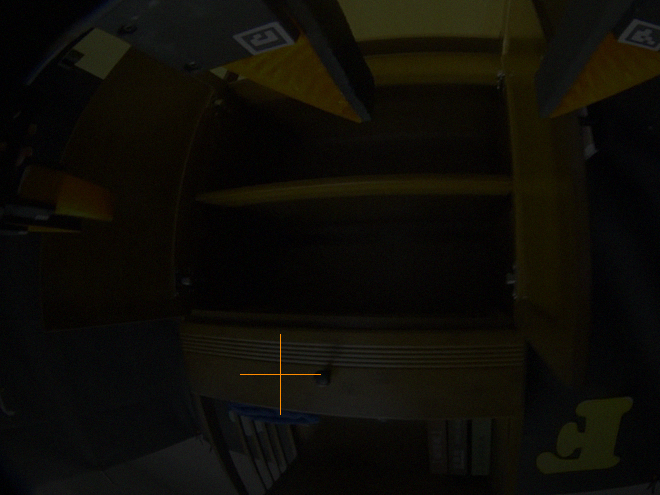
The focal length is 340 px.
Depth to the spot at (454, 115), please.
0.738 metres
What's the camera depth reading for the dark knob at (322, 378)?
0.453 metres
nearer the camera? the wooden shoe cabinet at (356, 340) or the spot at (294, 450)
the wooden shoe cabinet at (356, 340)
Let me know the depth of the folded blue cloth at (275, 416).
0.595 metres
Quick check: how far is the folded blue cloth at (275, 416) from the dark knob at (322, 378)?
0.243 metres
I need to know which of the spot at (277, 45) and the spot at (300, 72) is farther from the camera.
the spot at (300, 72)
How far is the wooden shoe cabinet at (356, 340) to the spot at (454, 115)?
0.648 metres
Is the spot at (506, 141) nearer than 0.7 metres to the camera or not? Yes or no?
yes
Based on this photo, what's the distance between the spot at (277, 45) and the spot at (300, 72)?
0.026 metres
